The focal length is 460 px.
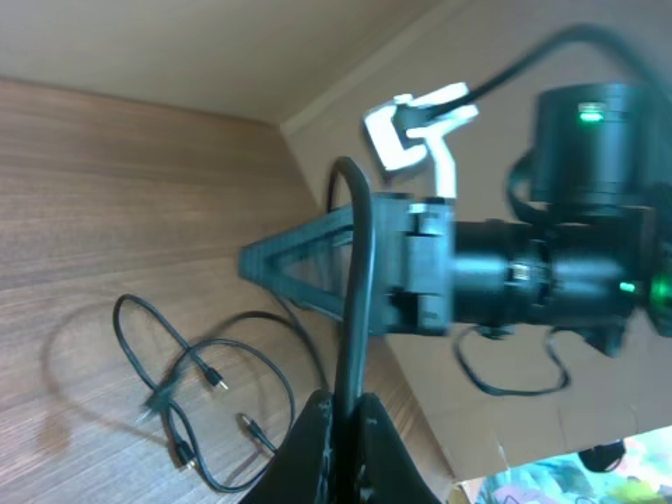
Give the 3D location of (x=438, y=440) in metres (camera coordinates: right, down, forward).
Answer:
(0.201, 0.367, 0.876)

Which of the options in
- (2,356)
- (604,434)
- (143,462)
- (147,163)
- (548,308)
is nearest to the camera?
(548,308)

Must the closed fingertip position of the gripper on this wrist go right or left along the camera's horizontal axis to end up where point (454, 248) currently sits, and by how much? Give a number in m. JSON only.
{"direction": "right", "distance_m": 0.058}

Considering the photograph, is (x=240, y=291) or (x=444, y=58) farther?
(x=444, y=58)

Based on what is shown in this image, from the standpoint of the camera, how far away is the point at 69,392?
0.406 metres

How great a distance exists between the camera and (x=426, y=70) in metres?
0.790

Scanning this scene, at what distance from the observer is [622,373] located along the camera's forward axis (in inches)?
28.25

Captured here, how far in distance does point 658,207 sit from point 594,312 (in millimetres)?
60

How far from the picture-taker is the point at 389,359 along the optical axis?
0.869 m

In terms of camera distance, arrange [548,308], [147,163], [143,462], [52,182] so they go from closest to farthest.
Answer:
[548,308], [143,462], [52,182], [147,163]

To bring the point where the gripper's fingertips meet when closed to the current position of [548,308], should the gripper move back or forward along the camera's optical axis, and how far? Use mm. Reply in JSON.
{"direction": "forward", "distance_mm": 134}

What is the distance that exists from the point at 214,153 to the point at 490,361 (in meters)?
0.596

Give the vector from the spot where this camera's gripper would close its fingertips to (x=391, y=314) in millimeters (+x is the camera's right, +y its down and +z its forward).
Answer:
(24, -6, 110)

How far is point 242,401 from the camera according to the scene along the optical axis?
55.1 centimetres

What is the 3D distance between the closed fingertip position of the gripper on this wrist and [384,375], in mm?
765

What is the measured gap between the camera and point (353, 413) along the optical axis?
84 millimetres

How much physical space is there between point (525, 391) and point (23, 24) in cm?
86.6

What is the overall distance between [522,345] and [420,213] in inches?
26.18

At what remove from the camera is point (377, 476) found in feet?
0.198

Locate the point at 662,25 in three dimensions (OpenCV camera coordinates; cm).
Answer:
(46.7, -32.3, 62.8)

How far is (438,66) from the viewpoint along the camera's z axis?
0.779 m

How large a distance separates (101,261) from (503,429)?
0.718 metres

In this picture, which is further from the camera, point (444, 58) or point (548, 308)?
point (444, 58)

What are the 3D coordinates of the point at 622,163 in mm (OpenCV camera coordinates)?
(139, -43, 214)

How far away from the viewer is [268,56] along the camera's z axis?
692 millimetres

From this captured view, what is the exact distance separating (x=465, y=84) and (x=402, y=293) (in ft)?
2.166

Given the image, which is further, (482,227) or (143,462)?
(143,462)
